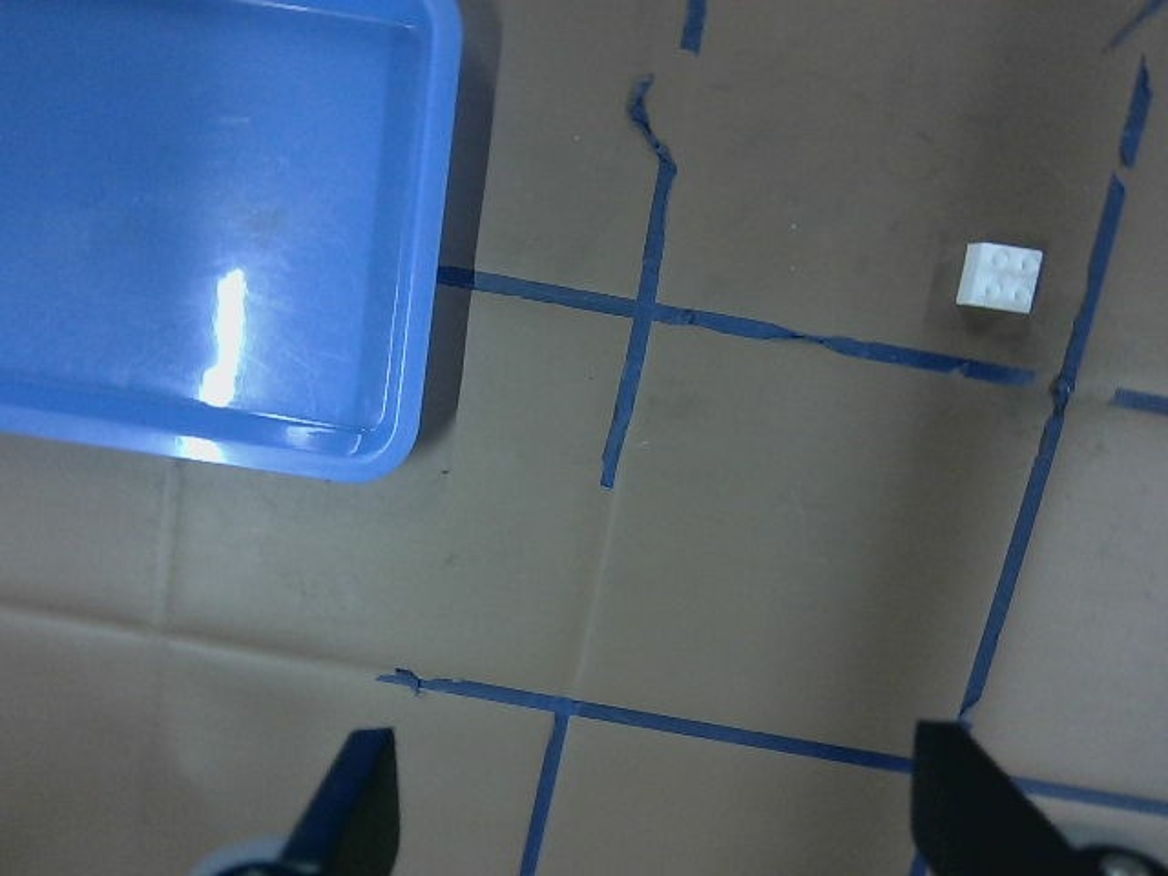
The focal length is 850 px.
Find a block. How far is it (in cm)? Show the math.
Position in the image: (999, 278)
Opposite edges: (965, 272), (1035, 283)
Span in the image = sqrt((1035 - 965)^2 + (283 - 272)^2) = 71 px
Physical span ≈ 3.5 cm
Distance = focal length * physical span / span in the image = 850 * 3.5 / 71 = 41.9 cm
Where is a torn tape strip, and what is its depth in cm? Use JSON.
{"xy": [553, 752], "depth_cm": 51.7}
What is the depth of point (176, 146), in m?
0.452
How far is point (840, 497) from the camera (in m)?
0.483
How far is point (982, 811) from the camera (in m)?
0.120
